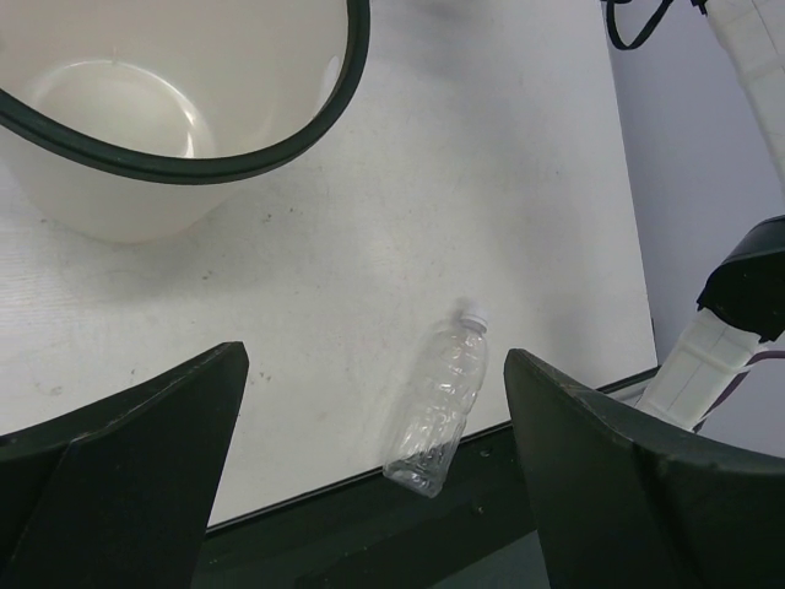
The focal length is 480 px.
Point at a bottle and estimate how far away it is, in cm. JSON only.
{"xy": [429, 422], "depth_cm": 52.2}
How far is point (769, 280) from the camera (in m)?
0.351
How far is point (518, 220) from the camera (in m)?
0.645
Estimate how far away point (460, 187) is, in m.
0.596
